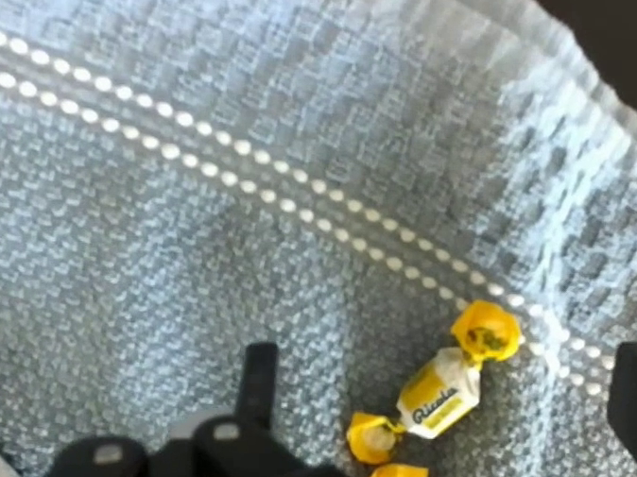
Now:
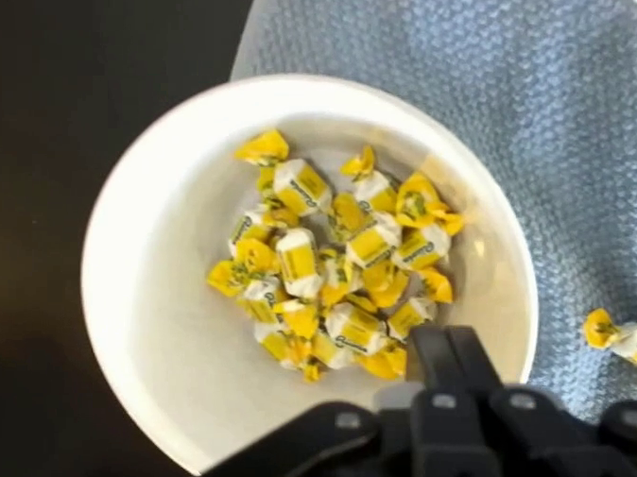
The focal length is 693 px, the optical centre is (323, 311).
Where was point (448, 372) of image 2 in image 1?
on the gripper
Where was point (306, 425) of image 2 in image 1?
on the gripper
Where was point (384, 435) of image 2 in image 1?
on the gripper
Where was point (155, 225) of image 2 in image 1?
out of view
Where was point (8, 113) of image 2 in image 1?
out of view
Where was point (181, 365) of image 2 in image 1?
out of view
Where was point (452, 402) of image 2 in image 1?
on the gripper
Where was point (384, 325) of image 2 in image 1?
out of view
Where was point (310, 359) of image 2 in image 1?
out of view
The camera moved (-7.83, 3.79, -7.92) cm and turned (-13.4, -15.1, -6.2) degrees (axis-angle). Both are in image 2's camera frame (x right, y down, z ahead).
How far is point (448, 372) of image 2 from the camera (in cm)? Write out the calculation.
In image 1: it moves with the camera, so can't triangulate
Estimated depth ≈ 14.2 cm
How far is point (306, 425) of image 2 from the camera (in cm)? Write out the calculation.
In image 1: it moves with the camera, so can't triangulate
Estimated depth ≈ 11.9 cm
